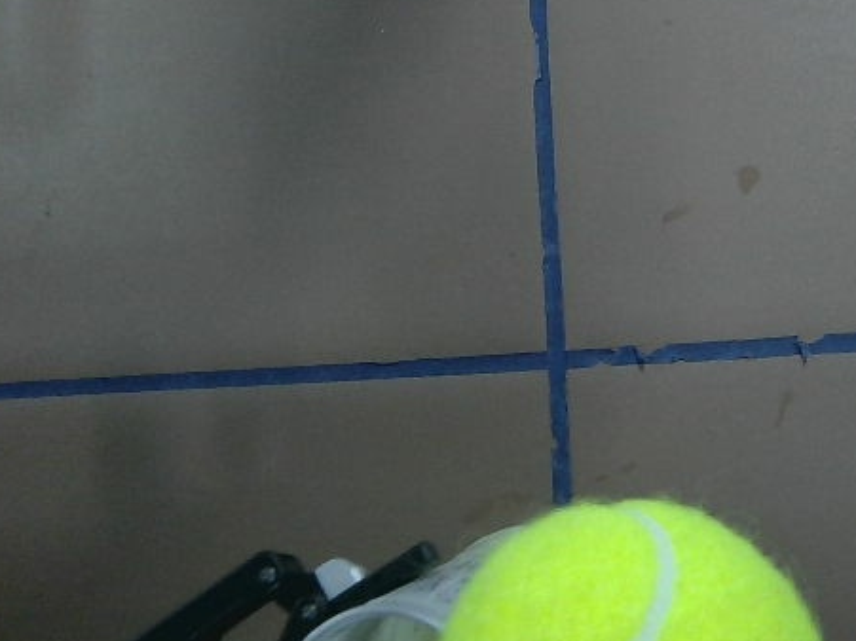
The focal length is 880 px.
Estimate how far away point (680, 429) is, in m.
0.449
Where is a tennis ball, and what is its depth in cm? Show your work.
Position in the image: (623, 622)
Edge pixels: (448, 622), (813, 622)
Apparent size = 813 - 448 = 365 px
Physical size ~ 6.9 cm
Depth = focal length * physical size / apparent size = 880 * 6.9 / 365 = 16.6 cm
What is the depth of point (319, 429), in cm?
48.8
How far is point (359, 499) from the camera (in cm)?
47.5
